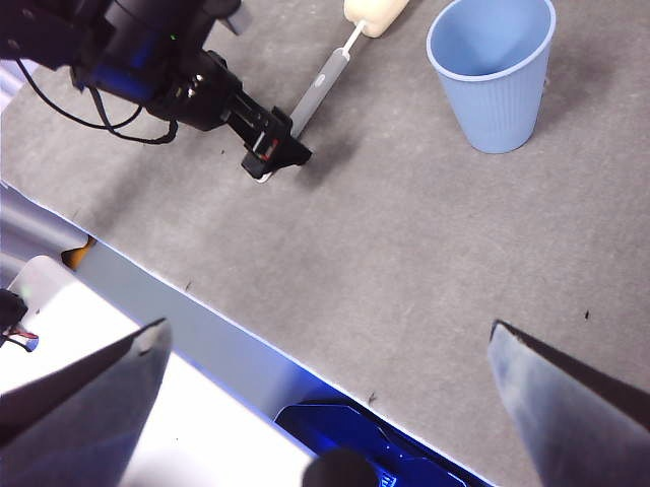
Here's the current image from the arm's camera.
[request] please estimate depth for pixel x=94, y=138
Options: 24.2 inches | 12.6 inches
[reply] 24.2 inches
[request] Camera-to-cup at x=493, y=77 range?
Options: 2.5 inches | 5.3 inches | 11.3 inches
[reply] 11.3 inches
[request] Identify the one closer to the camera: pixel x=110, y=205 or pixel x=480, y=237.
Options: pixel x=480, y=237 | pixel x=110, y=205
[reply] pixel x=480, y=237
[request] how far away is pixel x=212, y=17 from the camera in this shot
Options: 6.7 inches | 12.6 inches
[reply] 12.6 inches
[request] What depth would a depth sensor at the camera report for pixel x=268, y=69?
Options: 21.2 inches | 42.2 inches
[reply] 21.2 inches
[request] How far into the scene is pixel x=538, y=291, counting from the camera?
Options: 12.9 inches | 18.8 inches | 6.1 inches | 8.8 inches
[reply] 12.9 inches
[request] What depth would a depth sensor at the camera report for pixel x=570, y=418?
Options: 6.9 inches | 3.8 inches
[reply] 3.8 inches
